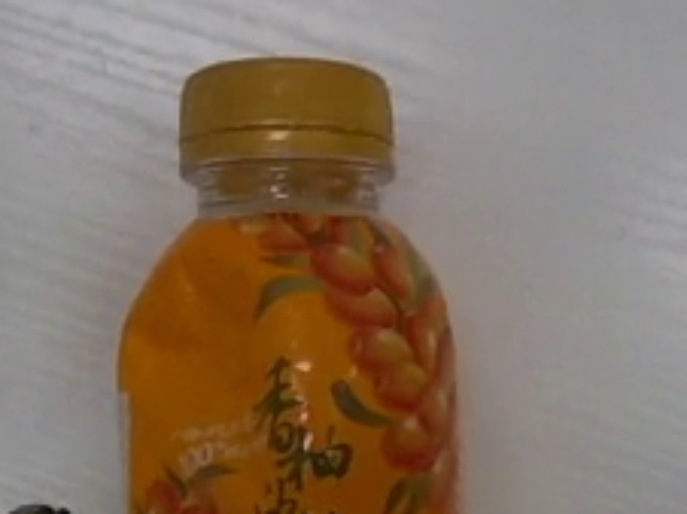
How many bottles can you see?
Just one.
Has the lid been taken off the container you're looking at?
No, it's still on.
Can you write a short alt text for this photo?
A bottle of orange drink with a gold cap and a fruit-patterned label against a pale surface.
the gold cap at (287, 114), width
1.8 centimeters
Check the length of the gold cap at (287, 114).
3.7 centimeters
